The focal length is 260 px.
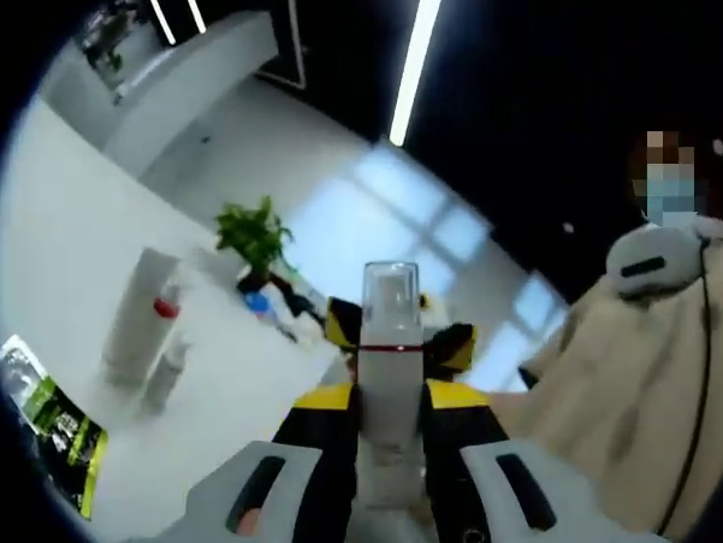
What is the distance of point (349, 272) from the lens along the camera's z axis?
7.790ft

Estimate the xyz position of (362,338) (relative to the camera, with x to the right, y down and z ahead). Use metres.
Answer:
(0.000, 0.030, 0.112)

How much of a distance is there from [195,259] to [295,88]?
115.01 inches

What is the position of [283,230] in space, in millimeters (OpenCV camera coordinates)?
(-353, -183, 1103)

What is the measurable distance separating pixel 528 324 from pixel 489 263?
88.0 cm

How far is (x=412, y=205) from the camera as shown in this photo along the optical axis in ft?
8.222

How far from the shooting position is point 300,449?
0.061 metres

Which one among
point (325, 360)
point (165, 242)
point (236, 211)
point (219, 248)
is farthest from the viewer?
point (325, 360)

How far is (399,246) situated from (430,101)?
1514mm

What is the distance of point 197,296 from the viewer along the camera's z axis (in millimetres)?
611

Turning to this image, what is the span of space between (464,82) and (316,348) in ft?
7.720

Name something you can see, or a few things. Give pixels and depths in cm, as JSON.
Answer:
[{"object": "white bottle", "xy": [387, 376], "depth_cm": 10.4}]

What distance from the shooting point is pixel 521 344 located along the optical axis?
2363 millimetres

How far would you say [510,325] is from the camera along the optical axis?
2.388m

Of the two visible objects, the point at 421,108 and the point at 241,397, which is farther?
the point at 421,108

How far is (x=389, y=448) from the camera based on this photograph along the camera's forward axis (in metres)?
0.094

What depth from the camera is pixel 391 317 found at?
0.374 feet

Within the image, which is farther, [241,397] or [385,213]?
[385,213]
